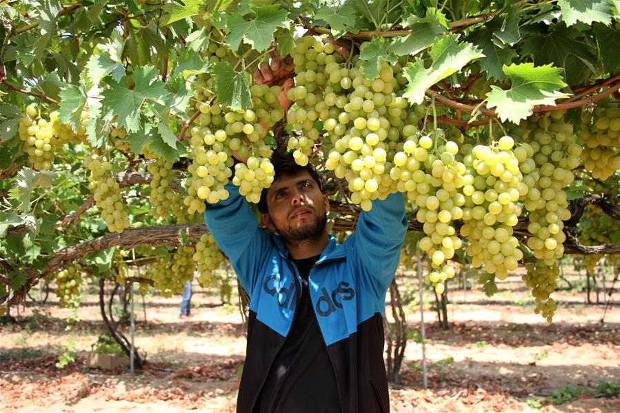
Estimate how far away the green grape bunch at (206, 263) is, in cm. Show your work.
Edges: (208, 232), (204, 287)
Physical span ≈ 35.0 cm
Span in the image = √((208 - 204)² + (287 - 232)²) = 55 px
Focal length ≈ 520 px
Depth = focal length · physical span / span in the image = 520 · 35.0 / 55 = 330.9 cm
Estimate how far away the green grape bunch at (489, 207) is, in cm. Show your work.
Edges: (504, 135), (497, 278)
Physical span ≈ 32.6 cm
Span in the image = √((504 - 497)² + (278 - 135)²) = 143 px
Depth = focal length · physical span / span in the image = 520 · 32.6 / 143 = 118.5 cm
